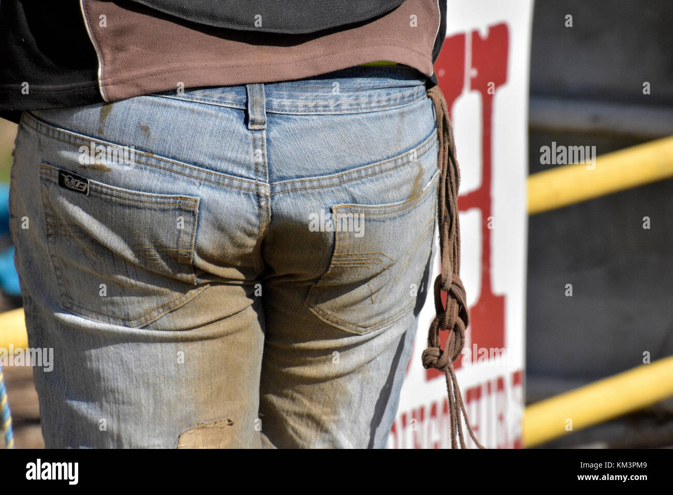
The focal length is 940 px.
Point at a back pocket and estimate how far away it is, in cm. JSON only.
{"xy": [376, 262], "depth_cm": 94.0}
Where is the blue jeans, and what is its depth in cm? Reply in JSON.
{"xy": [229, 259], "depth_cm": 89.5}
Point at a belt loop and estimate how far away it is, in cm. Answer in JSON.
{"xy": [256, 106], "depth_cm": 85.6}
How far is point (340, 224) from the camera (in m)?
0.891
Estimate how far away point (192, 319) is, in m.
0.908
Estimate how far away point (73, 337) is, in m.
0.918
